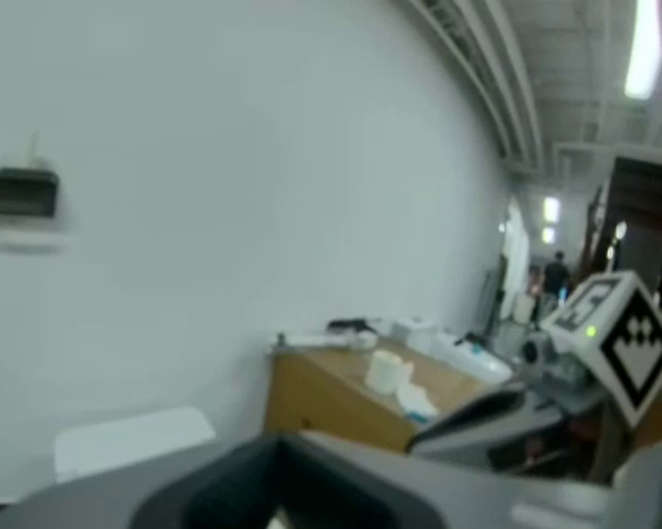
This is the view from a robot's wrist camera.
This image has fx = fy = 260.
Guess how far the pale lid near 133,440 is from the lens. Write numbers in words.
forty-two centimetres
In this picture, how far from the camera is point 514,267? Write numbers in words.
four hundred thirty centimetres
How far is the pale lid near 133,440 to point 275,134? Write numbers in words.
ninety-eight centimetres
